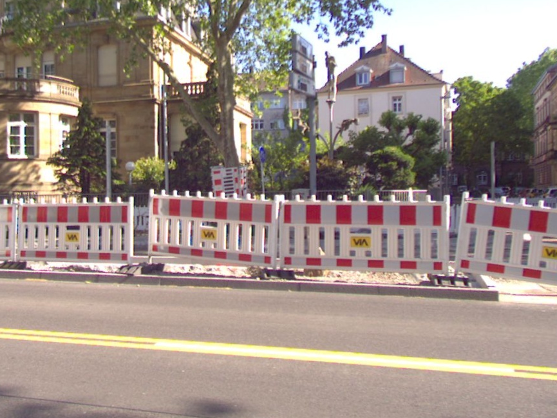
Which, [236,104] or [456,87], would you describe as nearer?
[236,104]

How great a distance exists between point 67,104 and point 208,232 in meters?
15.0

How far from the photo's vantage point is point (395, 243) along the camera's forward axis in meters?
22.2

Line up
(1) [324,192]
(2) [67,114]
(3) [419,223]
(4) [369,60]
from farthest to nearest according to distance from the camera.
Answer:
(4) [369,60], (2) [67,114], (1) [324,192], (3) [419,223]

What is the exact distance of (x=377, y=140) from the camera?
30.5 metres

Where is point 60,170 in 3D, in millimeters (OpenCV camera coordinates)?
(-11535, -1977, 32643)

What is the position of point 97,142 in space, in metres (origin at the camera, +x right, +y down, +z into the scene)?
(-8.44, -3.04, 29.05)

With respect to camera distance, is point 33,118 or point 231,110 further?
point 33,118

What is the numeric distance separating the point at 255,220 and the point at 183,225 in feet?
54.2

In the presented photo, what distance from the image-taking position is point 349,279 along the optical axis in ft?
35.4

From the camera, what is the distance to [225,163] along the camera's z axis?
27.8 m

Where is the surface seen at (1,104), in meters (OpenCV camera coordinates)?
(-14.00, -5.14, 30.79)

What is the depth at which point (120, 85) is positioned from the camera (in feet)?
113

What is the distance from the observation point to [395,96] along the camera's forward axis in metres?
65.3

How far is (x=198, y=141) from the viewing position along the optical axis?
27.9 m

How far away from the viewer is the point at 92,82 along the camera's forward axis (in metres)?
34.6

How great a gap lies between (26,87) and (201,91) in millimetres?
9190

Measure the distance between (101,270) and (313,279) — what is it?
4212 mm

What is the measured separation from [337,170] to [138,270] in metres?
16.5

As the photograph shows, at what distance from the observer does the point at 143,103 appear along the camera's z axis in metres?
33.8

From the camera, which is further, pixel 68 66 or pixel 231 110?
pixel 68 66

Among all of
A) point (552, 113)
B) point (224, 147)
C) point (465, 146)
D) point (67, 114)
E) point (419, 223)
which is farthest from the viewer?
point (552, 113)

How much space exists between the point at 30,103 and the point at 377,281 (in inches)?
1014
